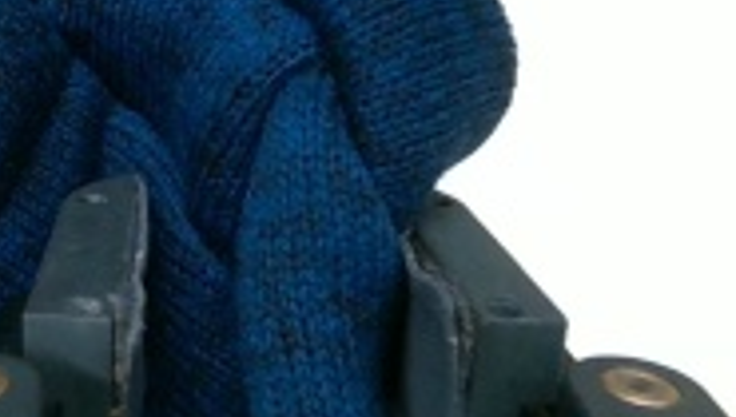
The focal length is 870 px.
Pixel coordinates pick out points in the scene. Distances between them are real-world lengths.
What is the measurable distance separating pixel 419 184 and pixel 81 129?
0.04 metres

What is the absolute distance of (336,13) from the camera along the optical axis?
0.09 meters

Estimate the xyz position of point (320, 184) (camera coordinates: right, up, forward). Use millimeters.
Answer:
(-5, 2, 83)

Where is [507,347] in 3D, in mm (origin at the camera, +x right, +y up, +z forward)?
(11, -11, 74)

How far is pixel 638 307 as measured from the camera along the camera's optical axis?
12.4cm

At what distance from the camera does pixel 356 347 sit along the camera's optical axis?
0.08 meters

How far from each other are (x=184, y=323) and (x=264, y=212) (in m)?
0.01

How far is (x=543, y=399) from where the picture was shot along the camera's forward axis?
75 millimetres

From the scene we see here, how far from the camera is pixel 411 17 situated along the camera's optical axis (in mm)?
88

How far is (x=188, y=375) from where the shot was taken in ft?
0.28

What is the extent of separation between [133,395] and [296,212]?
0.02m

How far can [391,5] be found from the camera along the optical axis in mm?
88

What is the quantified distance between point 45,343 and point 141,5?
1.58 inches

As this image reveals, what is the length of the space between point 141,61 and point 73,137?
12 millimetres

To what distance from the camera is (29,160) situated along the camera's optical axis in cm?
9.2

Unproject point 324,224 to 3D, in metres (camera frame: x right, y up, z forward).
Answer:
(-0.004, -0.001, 0.082)

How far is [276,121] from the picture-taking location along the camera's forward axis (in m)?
0.09
